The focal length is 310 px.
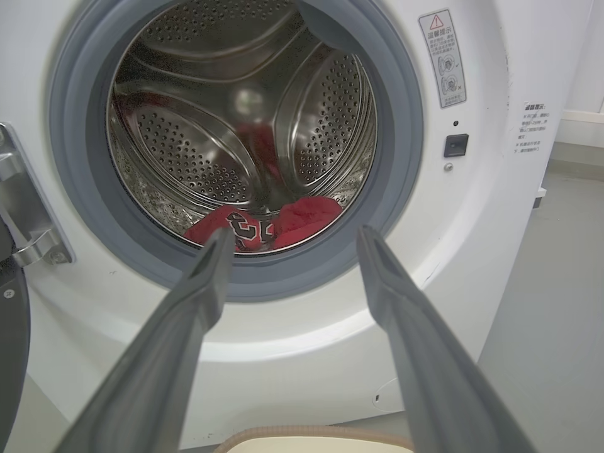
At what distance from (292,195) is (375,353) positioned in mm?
425

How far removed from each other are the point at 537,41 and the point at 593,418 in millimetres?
628

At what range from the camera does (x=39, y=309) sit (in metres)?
0.322

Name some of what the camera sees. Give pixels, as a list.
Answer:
- clothes (271,224)

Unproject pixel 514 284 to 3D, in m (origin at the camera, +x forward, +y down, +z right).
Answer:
(0.792, 0.151, 0.547)

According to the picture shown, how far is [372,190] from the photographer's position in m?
0.367

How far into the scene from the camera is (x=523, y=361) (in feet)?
2.024

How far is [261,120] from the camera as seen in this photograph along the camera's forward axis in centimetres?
65.2

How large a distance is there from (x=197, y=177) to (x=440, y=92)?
558 millimetres

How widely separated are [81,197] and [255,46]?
0.438 meters

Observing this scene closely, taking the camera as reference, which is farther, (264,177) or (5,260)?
(264,177)

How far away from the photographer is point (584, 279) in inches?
30.85

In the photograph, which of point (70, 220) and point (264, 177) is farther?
point (264, 177)

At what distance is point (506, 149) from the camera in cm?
29.9

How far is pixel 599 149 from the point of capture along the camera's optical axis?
1.380m

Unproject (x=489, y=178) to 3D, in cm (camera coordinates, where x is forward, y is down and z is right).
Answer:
(31.7, -5.0, 19.4)

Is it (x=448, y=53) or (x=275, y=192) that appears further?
(x=275, y=192)

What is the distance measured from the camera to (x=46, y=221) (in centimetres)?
29.0
